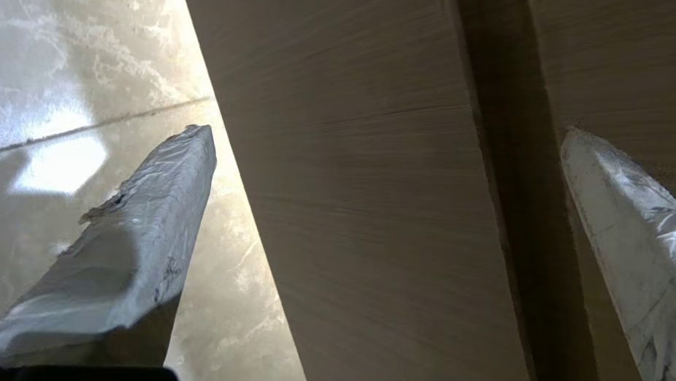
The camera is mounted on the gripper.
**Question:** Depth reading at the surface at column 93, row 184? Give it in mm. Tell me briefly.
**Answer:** Somewhere near 481 millimetres.

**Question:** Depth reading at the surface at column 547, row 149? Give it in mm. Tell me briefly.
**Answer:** Somewhere near 161 millimetres.

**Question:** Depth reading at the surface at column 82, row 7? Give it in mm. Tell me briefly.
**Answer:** Somewhere near 467 millimetres.

